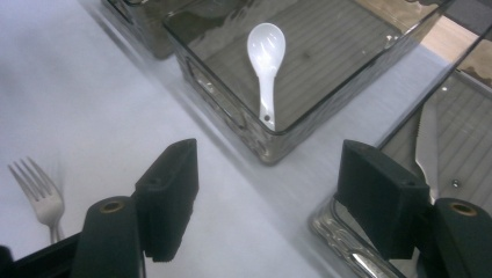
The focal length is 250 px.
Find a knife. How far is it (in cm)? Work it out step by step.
Location: (426, 144)
Edges: (415, 149), (438, 149)
Apparent size = 438 − 415 = 23 px
Actual size ≈ 2.2 cm
Depth = focal length × actual size ÷ apparent size = 250 × 2.2 ÷ 23 = 23.9 cm
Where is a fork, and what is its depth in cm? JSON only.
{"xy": [38, 187], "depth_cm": 23.7}
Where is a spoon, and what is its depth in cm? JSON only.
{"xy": [265, 38], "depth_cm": 28.1}
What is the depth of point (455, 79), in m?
0.282
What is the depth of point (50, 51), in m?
0.305
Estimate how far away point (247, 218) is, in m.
0.225
